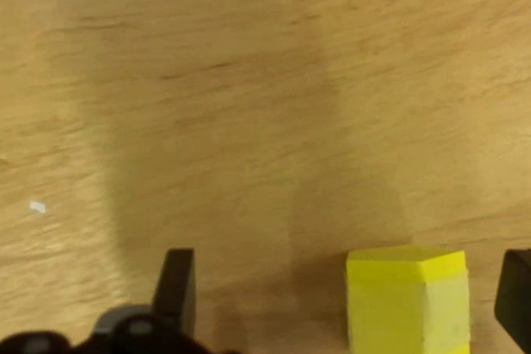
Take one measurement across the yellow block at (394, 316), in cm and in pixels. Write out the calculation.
Real size ≈ 4.0 cm
Opposite edges: (347, 318), (470, 314)
Size in the image = sqrt((470 - 347)^2 + (318 - 314)^2) = 123 px
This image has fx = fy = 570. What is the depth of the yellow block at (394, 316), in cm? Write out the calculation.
Depth = focal length * real size / size in the image = 570 * 4.0 / 123 = 18.5 cm
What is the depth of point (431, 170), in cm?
21.1
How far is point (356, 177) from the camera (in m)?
0.209
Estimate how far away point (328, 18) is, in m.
0.203
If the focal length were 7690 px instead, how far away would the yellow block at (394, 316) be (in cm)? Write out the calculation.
Depth = focal length * real size / size in the image = 7690 * 4.0 / 123 = 250.1 cm
